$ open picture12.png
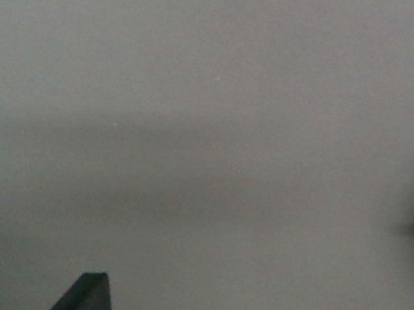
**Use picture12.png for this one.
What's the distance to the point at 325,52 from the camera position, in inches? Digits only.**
20.7

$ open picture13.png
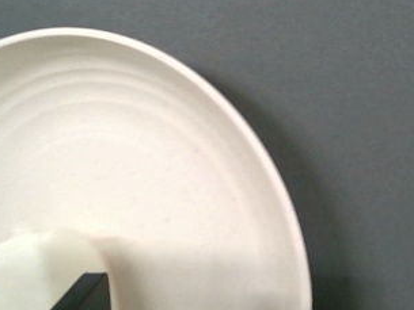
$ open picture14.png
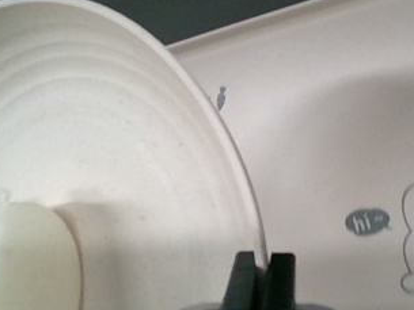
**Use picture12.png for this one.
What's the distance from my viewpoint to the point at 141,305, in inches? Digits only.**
25.6

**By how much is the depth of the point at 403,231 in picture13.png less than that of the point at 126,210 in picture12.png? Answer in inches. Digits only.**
16.7

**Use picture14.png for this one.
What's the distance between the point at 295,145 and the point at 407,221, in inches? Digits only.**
3.2

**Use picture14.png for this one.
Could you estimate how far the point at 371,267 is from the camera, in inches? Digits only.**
11.9

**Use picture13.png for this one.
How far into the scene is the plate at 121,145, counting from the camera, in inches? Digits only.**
8.9

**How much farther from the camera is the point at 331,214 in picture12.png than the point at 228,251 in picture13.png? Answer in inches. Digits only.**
14.6

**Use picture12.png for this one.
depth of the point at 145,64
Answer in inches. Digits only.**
22.1

